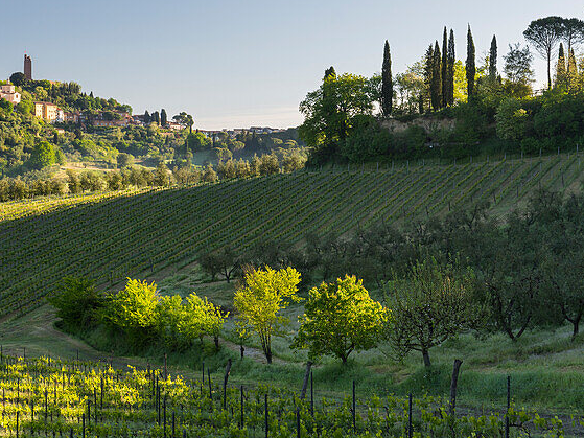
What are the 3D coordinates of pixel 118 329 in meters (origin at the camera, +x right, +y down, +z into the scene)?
(-11.64, 7.44, 43.55)

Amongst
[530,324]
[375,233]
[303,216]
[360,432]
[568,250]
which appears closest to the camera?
[360,432]

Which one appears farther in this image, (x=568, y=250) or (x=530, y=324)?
(x=568, y=250)

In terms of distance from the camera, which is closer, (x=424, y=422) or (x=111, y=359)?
(x=424, y=422)

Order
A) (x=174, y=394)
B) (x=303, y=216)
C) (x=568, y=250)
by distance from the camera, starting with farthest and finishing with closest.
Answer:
(x=303, y=216)
(x=568, y=250)
(x=174, y=394)

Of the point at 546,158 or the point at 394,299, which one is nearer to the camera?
the point at 394,299

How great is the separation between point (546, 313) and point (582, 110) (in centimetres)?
5727

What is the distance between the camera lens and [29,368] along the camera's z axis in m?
35.2

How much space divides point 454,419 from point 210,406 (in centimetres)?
881

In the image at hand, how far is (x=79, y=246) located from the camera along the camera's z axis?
2844 inches

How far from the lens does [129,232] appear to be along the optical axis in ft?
253

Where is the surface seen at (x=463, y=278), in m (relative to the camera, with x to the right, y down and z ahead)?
(8.03, 2.91, 32.97)

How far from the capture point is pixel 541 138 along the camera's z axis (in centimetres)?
8427

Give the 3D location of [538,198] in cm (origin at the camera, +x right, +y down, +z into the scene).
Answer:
(2047, -158, 5961)

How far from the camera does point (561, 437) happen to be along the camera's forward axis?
1693 centimetres

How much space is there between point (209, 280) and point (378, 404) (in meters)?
36.8

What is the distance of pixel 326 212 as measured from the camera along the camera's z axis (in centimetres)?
7682

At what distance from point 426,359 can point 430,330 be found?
1.19 metres

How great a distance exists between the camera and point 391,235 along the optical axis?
5606cm

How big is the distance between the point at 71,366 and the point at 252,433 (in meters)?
19.4

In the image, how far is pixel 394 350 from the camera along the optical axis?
103 feet

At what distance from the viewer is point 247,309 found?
35.8 m

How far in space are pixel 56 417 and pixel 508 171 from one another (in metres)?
64.3
